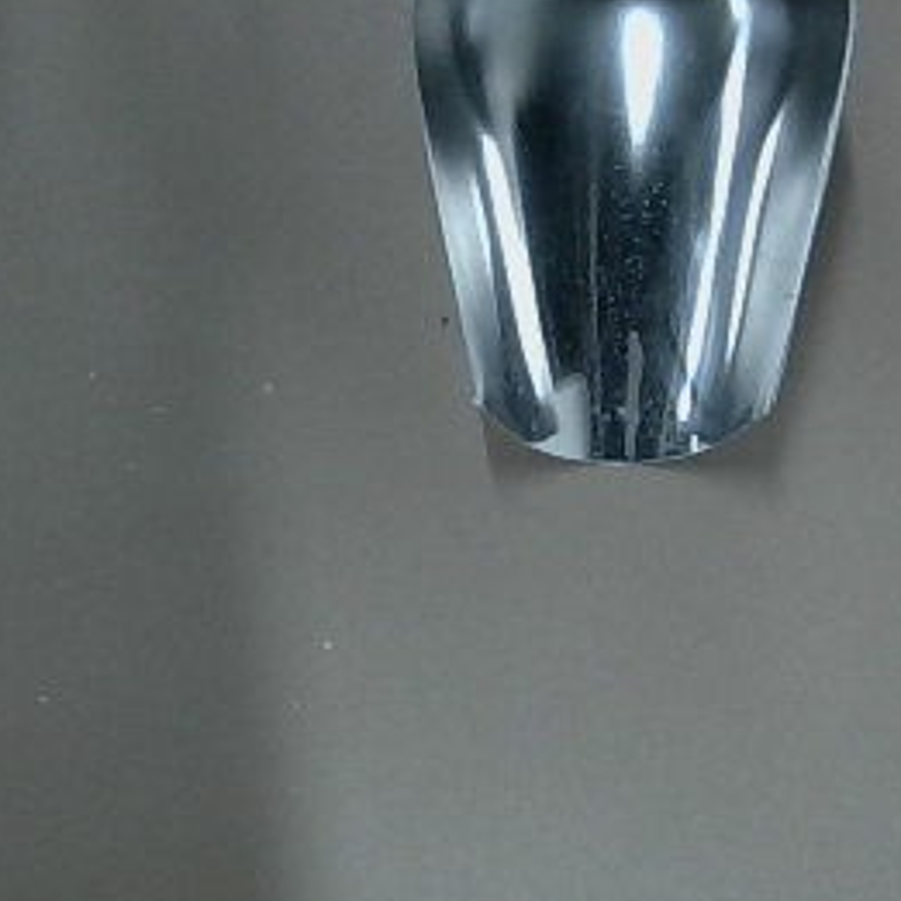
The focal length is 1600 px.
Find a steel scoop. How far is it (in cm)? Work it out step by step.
Location: (640, 177)
Endpoints: (415, 44), (850, 44)
Size in the image = 850 - 415 = 435 px
Real size: about 9.6 cm
Depth = focal length * real size / size in the image = 1600 * 9.6 / 435 = 35.3 cm
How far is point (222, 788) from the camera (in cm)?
38.6
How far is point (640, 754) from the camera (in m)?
0.383
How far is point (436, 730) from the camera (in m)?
0.385
